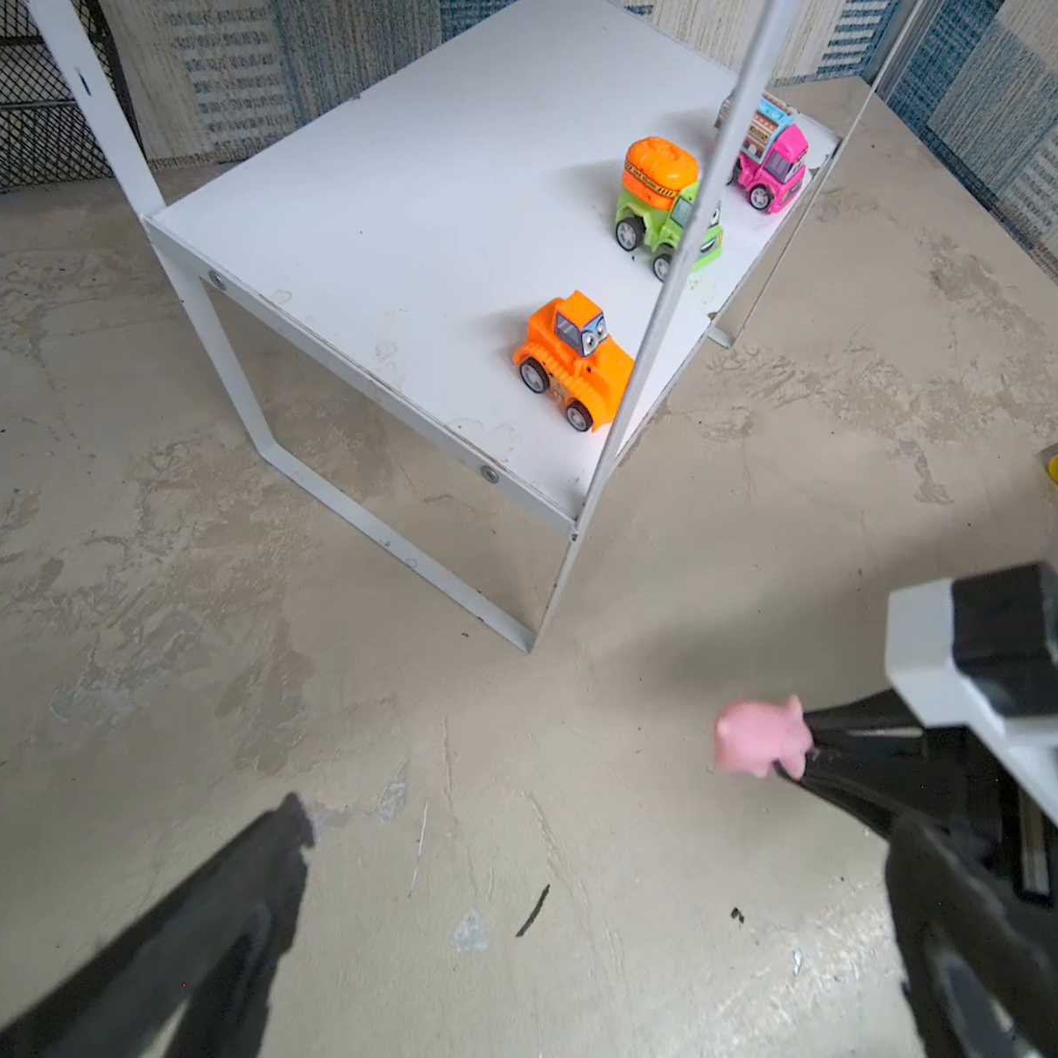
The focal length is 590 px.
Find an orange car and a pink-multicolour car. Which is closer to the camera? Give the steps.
Orange car: at (569, 358), depth ≈ 20.8 cm
Pink-multicolour car: at (768, 174), depth ≈ 28.7 cm
Compare the depths: 20.8 < 28.7
Answer: orange car
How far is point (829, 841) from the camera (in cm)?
33.4
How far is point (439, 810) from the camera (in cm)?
30.5
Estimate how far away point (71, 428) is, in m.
0.354
